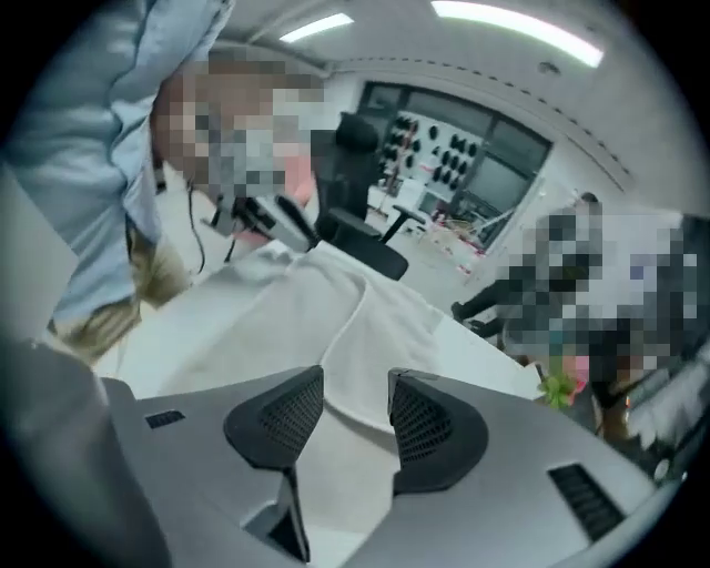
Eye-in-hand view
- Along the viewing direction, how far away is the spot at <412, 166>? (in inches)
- Around 101.0 inches.
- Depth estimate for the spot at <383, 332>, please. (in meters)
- 0.256 meters from the camera.
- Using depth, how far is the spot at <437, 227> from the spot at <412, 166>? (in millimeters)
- It's about 1342 millimeters.
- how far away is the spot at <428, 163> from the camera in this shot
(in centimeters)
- Depth: 202.1 centimeters.
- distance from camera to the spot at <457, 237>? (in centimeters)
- Approximately 214.7 centimeters.
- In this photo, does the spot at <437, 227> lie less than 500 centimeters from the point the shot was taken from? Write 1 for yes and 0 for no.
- 1
